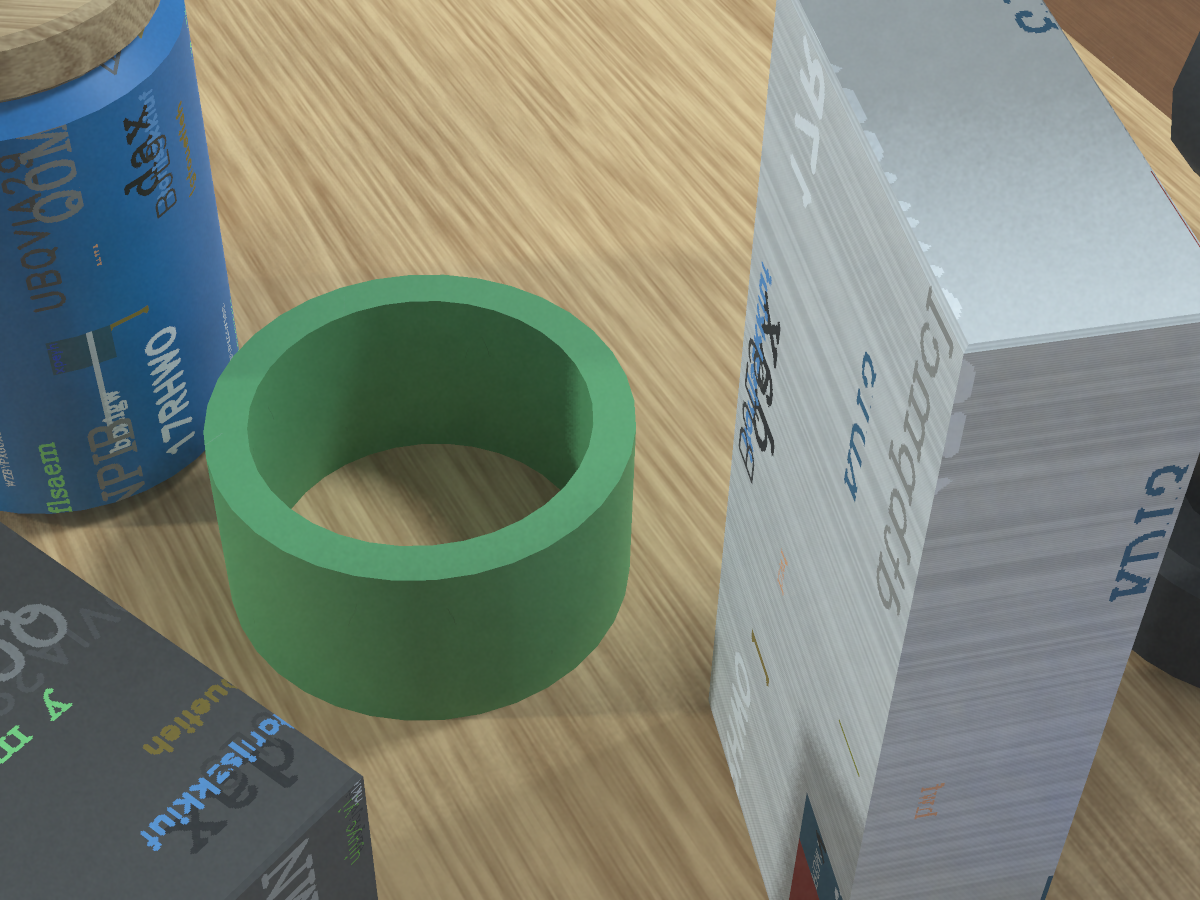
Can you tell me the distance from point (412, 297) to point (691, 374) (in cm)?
8.8

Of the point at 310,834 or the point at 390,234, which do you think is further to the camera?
the point at 390,234

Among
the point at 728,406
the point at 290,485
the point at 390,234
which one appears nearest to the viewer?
the point at 290,485

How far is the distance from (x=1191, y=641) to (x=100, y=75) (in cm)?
26.2

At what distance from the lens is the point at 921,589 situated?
0.912ft

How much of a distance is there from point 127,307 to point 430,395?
0.081m

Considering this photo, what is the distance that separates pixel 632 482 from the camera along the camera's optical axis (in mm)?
440

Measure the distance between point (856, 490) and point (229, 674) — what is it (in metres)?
0.193

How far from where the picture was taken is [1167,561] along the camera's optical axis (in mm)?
426

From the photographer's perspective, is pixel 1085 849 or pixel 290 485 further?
pixel 290 485

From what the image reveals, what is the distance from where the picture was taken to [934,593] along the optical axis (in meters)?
0.279

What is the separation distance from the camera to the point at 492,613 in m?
0.412

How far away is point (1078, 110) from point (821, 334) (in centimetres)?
5.3

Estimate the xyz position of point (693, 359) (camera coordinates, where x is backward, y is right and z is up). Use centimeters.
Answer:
(-51.6, 2.5, 2.4)

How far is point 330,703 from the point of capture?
0.436m

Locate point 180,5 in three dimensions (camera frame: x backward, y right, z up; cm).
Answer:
(-42.2, -9.0, 9.6)

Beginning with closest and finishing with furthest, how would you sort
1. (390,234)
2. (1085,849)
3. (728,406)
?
(1085,849), (728,406), (390,234)

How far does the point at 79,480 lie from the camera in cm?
46.0

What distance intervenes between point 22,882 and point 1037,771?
160 mm

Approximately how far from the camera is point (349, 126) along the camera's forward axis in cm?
58.3

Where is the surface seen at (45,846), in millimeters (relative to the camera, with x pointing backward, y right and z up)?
(-266, -75, -54)

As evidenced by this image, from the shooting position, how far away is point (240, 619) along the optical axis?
44.8cm

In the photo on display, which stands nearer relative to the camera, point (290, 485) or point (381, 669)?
point (381, 669)
